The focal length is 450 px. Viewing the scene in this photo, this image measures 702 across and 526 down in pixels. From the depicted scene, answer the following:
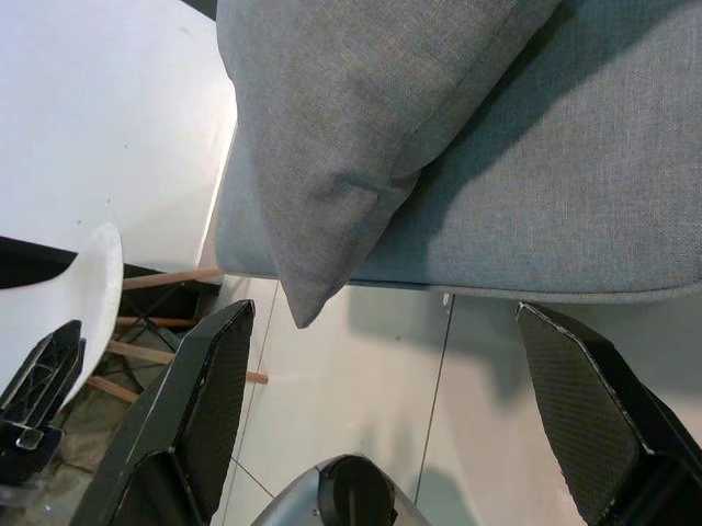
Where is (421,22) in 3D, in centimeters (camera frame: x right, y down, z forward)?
(3.4, -11.4, 21.3)

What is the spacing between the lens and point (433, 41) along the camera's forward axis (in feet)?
0.712

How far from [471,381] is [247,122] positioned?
54.6 centimetres

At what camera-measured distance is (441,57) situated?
0.729 feet

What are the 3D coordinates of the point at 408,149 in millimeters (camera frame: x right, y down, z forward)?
(32, -62, 254)

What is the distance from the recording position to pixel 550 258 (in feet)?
0.806

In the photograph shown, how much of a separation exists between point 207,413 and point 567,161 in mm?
234

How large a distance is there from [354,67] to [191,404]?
0.662 ft

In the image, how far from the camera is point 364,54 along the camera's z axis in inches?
8.91

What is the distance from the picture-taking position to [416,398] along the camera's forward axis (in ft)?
2.472

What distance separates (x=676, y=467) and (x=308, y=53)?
24.4 cm

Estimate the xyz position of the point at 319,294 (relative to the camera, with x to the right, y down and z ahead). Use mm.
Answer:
(-22, 25, 308)

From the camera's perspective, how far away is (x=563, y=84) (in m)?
0.248

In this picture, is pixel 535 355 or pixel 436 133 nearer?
pixel 535 355

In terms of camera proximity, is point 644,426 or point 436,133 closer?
point 644,426

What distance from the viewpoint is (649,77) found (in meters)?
0.221

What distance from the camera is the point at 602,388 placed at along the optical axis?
78 millimetres

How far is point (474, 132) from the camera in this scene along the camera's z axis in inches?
11.29

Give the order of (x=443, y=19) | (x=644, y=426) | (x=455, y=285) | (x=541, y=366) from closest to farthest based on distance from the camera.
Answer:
(x=644, y=426)
(x=541, y=366)
(x=443, y=19)
(x=455, y=285)

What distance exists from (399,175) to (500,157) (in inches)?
2.47

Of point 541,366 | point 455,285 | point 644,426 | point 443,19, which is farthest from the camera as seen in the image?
point 455,285

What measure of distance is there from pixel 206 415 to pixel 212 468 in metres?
0.011

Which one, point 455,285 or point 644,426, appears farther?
point 455,285
